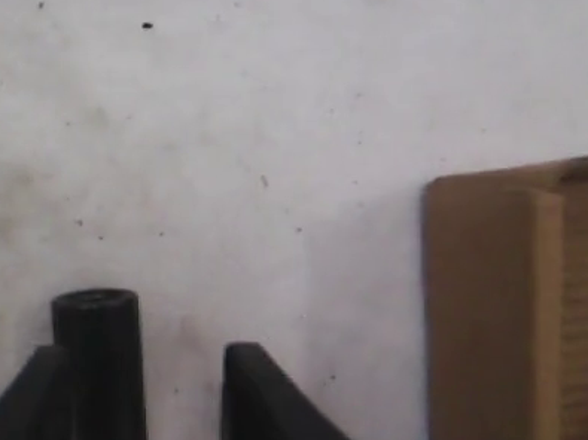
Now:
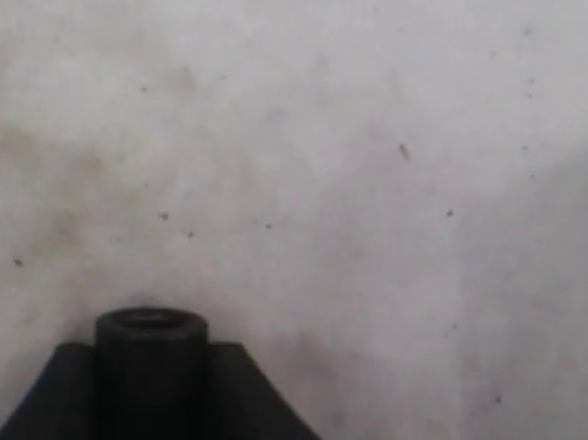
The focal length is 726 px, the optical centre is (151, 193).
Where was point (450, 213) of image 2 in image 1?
[299, 230]
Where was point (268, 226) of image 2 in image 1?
[159, 234]
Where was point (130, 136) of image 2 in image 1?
[54, 158]
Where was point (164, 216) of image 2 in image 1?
[80, 222]
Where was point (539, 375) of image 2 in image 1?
[365, 359]
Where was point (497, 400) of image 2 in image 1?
[333, 378]
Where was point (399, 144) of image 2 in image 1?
[261, 176]
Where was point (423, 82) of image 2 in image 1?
[280, 129]
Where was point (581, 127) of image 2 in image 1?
[398, 169]
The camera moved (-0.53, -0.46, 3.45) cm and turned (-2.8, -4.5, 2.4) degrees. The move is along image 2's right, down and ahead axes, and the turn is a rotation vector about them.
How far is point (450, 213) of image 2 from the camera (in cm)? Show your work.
Same point in image 1: (299, 230)
Lens distortion: small
With the camera's turn undone = (299, 230) rotated by (2.8, 4.5, -2.4) degrees = (360, 187)
Disparity in x = 360 - 450 = -90 px
Pixels from centre = 360 - 151 = 209 px
Depth = (focal length · move right - pixels from centre · move ahead) / disparity = (726 · (-0.53) - 209 · 3.45) / (-90) = (-384.78 - 721.05) / (-90) = -1105.83 / (-90) = 12.3 cm
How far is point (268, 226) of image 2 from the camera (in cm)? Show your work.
Same point in image 1: (159, 234)
Lens distortion: small
With the camera's turn undone = (159, 234) rotated by (2.8, 4.5, -2.4) degrees = (217, 197)
Disparity in x = 217 - 268 = -51 px
Pixels from centre = 217 - 151 = 66 px
Depth = (focal length · move right - pixels from centre · move ahead) / disparity = (726 · (-0.53) - 66 · 3.45) / (-51) = (-384.78 - 227.7) / (-51) = -612.48 / (-51) = 12.0 cm
